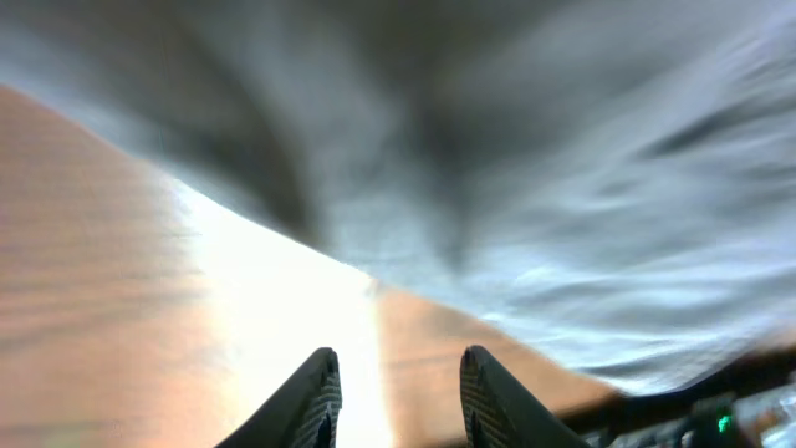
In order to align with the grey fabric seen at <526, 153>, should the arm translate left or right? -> The grey fabric seen at <526, 153>? right.
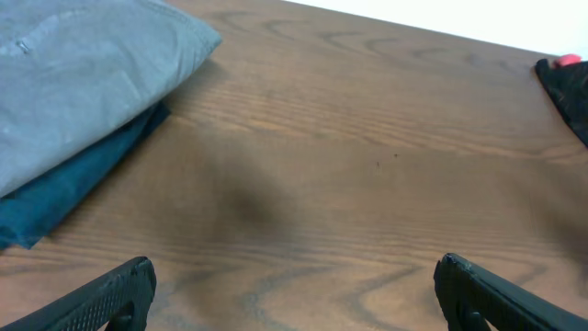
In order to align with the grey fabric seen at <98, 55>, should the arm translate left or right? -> The grey fabric seen at <98, 55>? left.
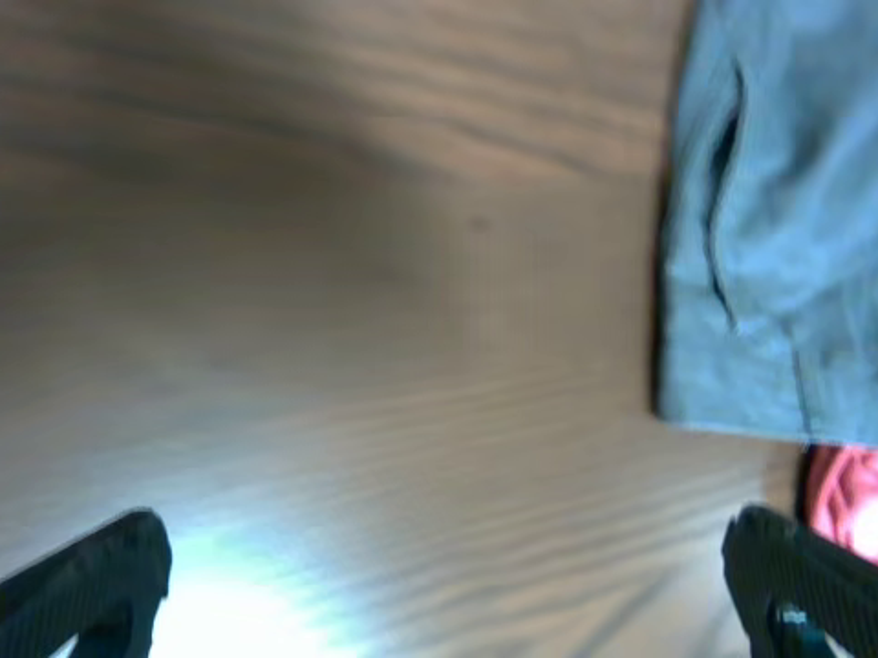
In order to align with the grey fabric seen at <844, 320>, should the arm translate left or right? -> The grey fabric seen at <844, 320>? right.
